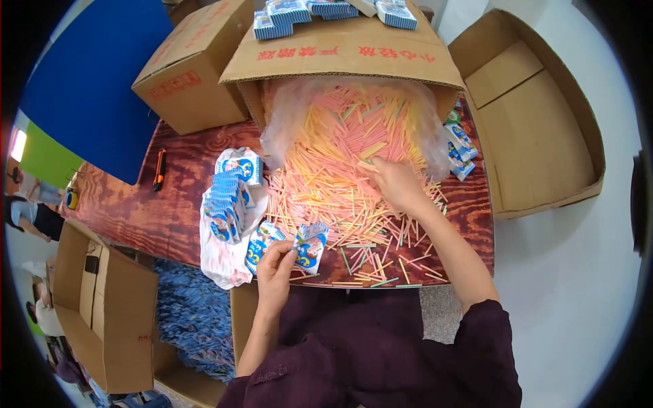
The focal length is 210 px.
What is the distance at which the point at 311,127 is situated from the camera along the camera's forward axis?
0.423m

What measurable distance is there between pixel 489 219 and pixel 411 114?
341mm

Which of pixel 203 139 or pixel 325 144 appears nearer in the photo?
pixel 325 144

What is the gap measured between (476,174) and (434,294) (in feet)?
2.544

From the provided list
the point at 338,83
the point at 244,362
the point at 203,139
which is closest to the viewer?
the point at 244,362

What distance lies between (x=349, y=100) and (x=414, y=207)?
0.277 m

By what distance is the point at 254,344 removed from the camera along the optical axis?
30.8 centimetres

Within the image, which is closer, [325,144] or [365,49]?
[365,49]

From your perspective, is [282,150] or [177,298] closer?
[282,150]

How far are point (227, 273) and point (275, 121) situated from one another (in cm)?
34.5

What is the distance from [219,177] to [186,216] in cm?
18.6

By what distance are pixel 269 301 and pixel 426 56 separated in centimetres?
48.1

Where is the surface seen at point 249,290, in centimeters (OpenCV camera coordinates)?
(-17.8, 20.1, 43.2)

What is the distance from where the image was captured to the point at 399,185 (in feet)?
1.066

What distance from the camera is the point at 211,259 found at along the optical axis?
43.3 cm

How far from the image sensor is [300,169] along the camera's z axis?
0.440m

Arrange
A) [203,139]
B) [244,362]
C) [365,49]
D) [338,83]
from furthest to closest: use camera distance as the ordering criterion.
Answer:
[203,139]
[338,83]
[244,362]
[365,49]

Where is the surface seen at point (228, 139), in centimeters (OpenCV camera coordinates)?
(-27.5, -17.9, 52.6)

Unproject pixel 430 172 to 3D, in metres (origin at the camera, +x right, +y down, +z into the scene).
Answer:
(0.245, -0.072, 0.452)

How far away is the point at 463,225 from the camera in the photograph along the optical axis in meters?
0.432

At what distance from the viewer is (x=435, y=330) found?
0.891m

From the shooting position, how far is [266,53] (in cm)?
26.6

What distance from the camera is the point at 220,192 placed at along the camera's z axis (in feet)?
1.306
